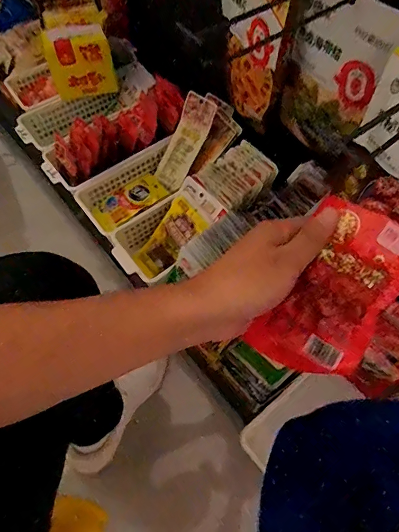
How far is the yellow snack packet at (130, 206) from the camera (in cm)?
75.3
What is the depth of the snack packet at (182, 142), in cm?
75.0
